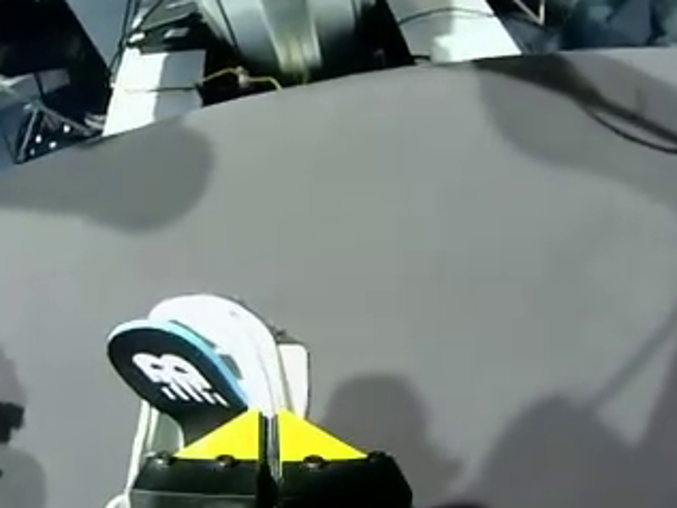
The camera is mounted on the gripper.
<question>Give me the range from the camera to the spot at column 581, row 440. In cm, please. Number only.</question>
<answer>27.5</answer>
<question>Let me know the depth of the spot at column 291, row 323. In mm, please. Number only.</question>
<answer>343</answer>
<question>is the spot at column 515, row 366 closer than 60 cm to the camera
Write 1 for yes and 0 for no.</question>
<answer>1</answer>
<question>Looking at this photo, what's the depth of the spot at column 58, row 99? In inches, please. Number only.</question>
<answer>65.3</answer>
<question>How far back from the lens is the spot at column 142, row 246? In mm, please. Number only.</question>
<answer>392</answer>
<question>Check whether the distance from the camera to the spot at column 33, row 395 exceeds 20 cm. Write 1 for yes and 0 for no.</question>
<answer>1</answer>
